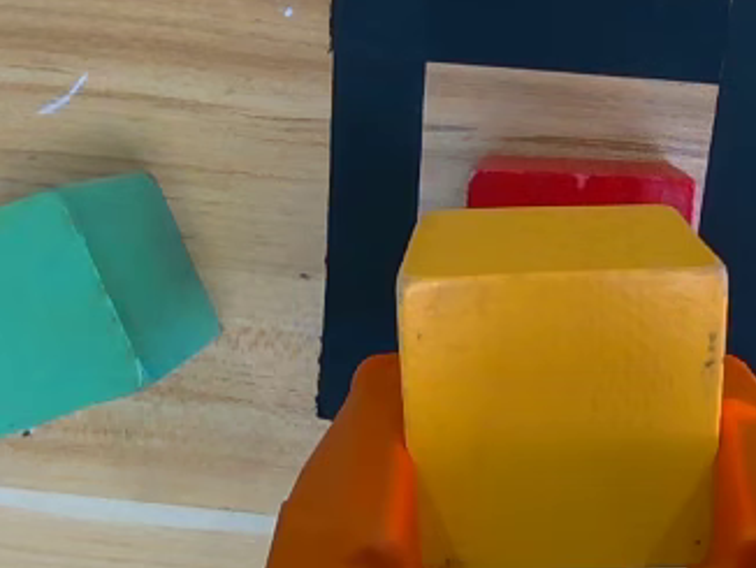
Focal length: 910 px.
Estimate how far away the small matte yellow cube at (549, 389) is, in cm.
10.9
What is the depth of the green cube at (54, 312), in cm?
16.7
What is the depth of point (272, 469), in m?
0.218
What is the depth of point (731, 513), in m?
0.108
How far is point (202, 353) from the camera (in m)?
0.211
